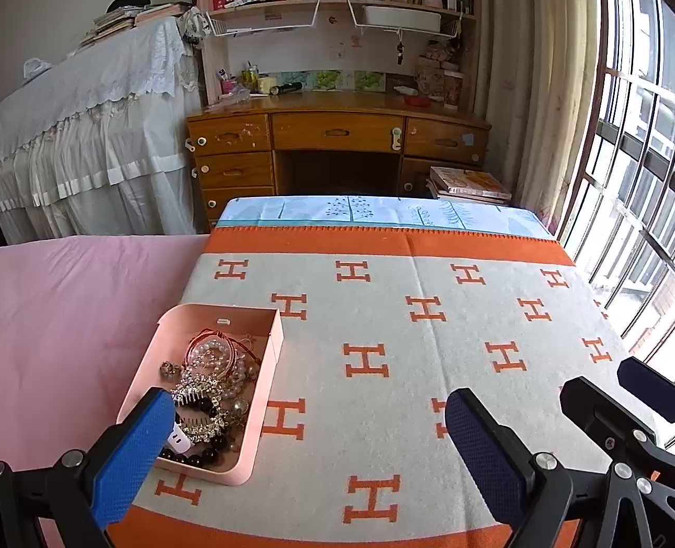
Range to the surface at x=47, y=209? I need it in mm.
1117 mm from the camera.
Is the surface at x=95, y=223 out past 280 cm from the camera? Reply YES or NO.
NO
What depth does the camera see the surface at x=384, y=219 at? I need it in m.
Maybe 0.562 m.
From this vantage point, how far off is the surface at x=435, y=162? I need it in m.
Roughly 1.162 m from the viewpoint.
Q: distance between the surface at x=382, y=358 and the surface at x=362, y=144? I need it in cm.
About 99.4 cm apart.
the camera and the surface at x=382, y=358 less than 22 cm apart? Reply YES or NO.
NO
